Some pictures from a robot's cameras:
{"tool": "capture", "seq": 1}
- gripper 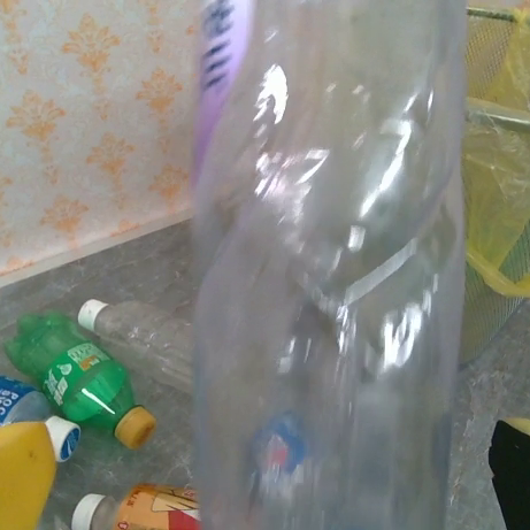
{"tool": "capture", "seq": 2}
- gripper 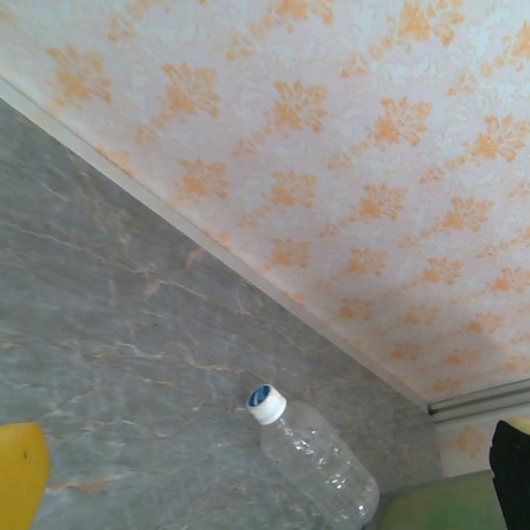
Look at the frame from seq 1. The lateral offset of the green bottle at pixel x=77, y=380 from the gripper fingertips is 15.4 cm left.
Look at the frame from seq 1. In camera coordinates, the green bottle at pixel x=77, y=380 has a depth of 36.6 cm.
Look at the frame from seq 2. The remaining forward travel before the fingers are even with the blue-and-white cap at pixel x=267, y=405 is 23.5 cm.
